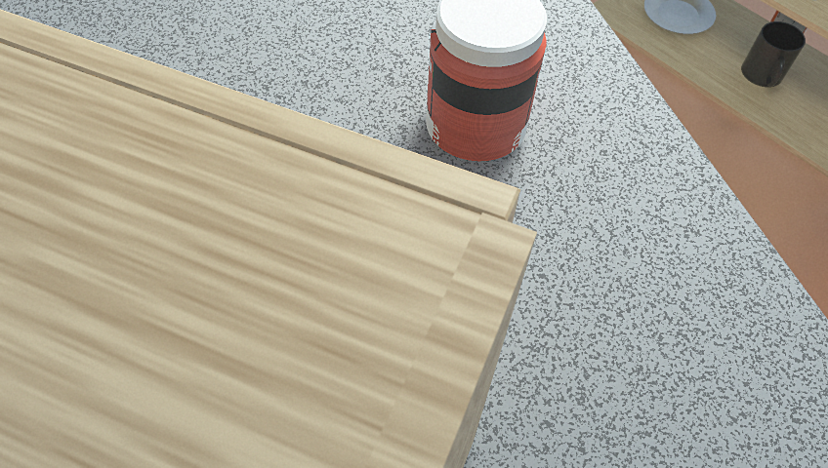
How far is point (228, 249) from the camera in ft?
0.70

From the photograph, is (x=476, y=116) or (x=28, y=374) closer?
(x=28, y=374)

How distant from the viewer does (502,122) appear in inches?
18.16

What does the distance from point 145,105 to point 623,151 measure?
1.171ft

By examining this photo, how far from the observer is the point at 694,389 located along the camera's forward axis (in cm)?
41.1

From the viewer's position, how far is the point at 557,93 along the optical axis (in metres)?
0.54

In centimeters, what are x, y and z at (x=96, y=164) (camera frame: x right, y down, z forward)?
(-10.1, -2.2, 22.8)

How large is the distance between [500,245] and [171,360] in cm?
9.8

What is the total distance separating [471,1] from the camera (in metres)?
0.43

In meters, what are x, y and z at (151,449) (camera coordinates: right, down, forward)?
(-0.066, 0.054, 0.179)

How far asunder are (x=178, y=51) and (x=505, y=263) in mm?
427

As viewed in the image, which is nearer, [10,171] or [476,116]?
[10,171]

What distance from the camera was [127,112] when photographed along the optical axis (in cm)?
24.0

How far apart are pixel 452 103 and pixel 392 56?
0.12 metres

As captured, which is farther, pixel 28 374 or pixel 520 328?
pixel 520 328

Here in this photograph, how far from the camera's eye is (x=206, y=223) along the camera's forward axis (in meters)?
0.22

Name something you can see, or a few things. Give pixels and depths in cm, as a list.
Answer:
- jar [483, 75]: 42.6 cm

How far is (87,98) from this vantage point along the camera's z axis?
0.798ft
